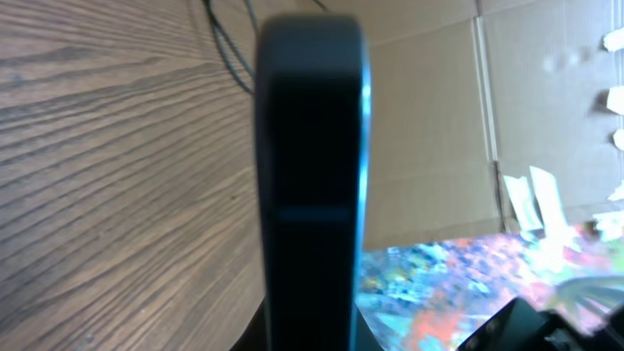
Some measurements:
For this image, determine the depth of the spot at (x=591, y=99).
Approximately 0.818 m.
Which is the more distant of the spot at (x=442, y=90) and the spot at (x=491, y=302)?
It's the spot at (x=491, y=302).
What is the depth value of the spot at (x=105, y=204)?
Estimated at 0.191 m.
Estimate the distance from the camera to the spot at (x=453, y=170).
Roughly 0.927 m.
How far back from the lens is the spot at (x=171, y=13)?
I'd estimate 0.296 m.
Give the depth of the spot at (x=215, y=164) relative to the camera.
Its depth is about 0.320 m.
